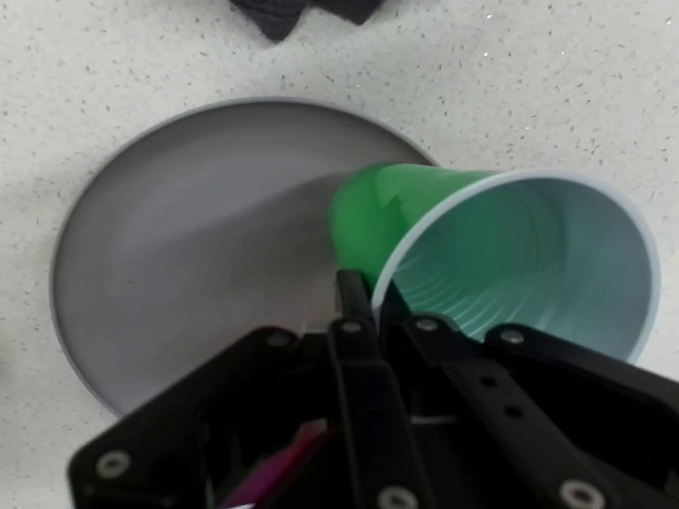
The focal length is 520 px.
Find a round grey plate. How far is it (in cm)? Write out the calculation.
Position in the image: (193, 259)
Opposite edges: (53, 310), (413, 145)
Size in the image = sqrt((413 - 53)^2 + (310 - 145)^2) = 396 px
Physical size ≈ 23.3 cm
Distance from the camera = focal length * physical size / size in the image = 520 * 23.3 / 396 = 30.6 cm
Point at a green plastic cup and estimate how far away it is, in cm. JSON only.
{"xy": [513, 246], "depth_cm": 20.6}
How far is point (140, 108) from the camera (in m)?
0.276
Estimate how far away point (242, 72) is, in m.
0.270
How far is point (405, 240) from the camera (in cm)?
14.6
